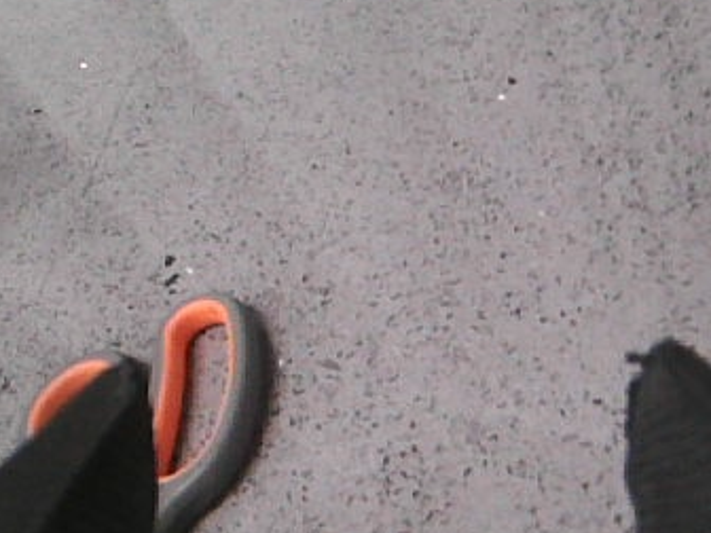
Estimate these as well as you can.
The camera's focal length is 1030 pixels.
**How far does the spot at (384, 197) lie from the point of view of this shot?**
33.5 cm.

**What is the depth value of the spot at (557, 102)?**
32.9 cm.

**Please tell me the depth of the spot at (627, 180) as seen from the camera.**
29.1 cm.

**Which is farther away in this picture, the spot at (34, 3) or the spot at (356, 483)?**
The spot at (34, 3).

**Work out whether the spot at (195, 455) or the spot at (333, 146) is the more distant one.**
The spot at (333, 146).

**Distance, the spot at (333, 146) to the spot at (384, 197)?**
4.2 cm.

